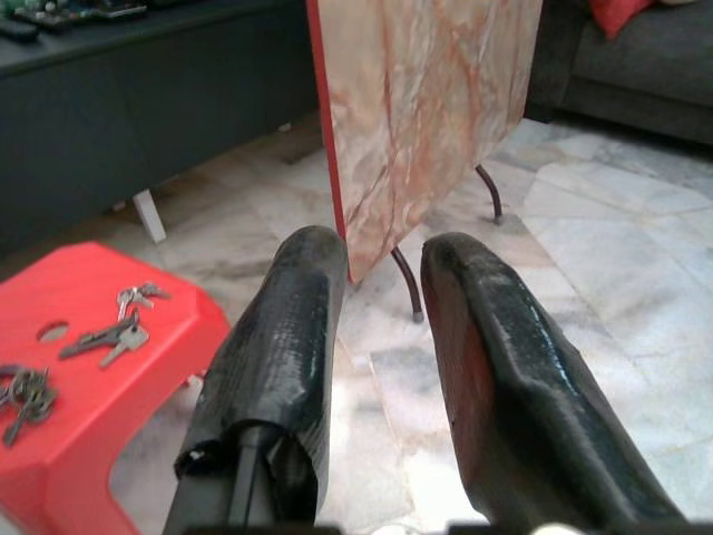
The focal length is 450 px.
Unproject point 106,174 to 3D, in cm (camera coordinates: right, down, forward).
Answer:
(-55.7, -20.0, 101.5)

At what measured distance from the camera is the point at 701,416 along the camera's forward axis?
2.825 ft

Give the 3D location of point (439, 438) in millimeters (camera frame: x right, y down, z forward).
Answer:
(161, 329, 843)

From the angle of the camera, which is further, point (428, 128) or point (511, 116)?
point (511, 116)

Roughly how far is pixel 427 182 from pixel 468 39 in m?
0.28

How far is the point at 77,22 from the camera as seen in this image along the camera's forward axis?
3.278ft

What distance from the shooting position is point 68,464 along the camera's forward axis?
16.38 inches

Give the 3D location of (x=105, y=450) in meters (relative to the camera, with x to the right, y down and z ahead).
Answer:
(-0.247, 0.187, 0.448)

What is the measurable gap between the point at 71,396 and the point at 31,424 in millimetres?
37

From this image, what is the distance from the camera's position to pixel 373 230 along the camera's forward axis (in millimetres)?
816

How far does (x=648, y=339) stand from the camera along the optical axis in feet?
3.27

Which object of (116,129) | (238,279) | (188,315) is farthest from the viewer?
(238,279)

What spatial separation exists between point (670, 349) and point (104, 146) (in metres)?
1.32

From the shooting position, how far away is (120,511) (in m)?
0.49

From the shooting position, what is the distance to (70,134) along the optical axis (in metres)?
0.93

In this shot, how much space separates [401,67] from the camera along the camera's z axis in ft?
2.36

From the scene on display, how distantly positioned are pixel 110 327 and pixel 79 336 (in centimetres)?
3.4

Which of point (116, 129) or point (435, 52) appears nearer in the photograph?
point (435, 52)

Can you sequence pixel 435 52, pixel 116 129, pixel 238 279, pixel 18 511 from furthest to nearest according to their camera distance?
pixel 238 279 → pixel 116 129 → pixel 435 52 → pixel 18 511

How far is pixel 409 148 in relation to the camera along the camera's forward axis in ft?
2.70

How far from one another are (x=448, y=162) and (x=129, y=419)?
0.78 m

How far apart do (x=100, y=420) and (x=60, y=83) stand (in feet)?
2.46
